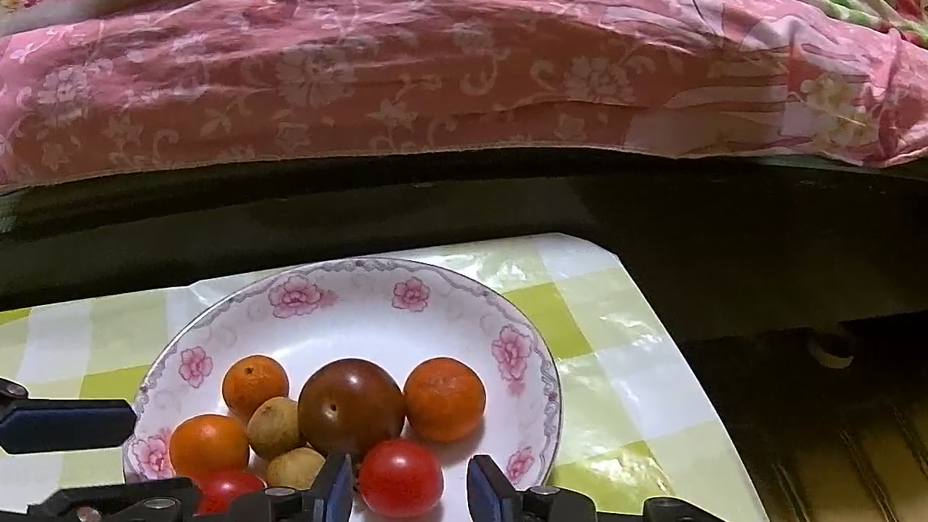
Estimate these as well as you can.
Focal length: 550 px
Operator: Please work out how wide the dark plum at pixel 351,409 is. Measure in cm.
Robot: about 4.2 centimeters
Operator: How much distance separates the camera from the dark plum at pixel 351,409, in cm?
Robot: about 20.3 centimeters
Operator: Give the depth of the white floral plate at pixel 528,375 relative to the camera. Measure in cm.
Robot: about 22.5 centimeters
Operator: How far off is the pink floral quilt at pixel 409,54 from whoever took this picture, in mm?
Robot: about 276 millimeters
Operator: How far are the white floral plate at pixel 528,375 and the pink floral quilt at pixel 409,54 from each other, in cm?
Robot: about 18.4 centimeters
